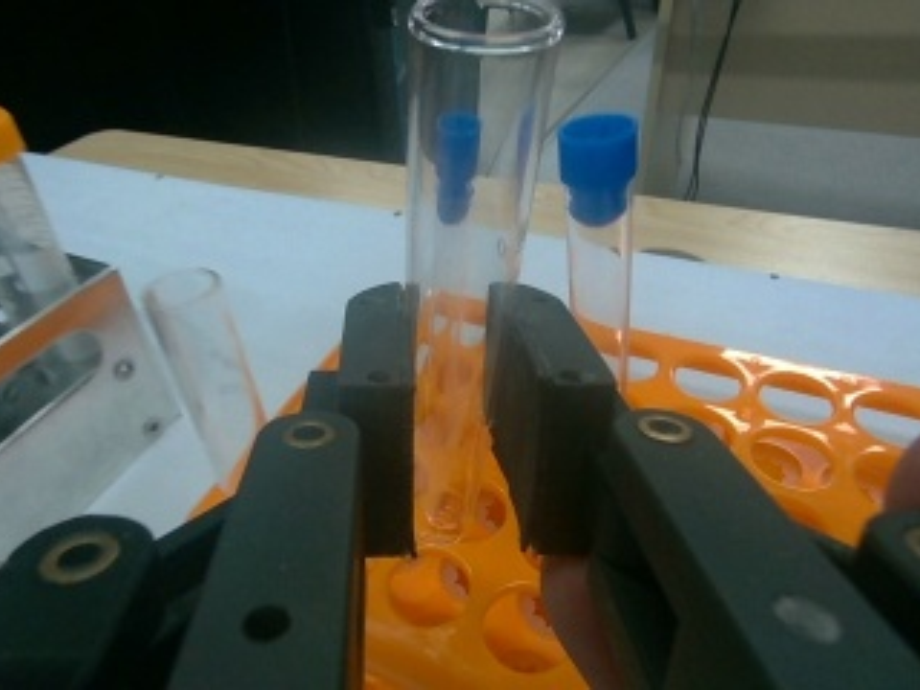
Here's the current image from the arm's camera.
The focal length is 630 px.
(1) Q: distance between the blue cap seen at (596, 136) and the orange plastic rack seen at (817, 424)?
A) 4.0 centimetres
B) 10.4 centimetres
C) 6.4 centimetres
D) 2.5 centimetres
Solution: B)
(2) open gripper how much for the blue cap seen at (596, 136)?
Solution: 1.4 centimetres.
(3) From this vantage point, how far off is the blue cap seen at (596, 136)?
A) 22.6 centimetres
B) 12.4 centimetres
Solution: B)
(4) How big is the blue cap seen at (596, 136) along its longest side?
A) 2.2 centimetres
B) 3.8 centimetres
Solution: A)
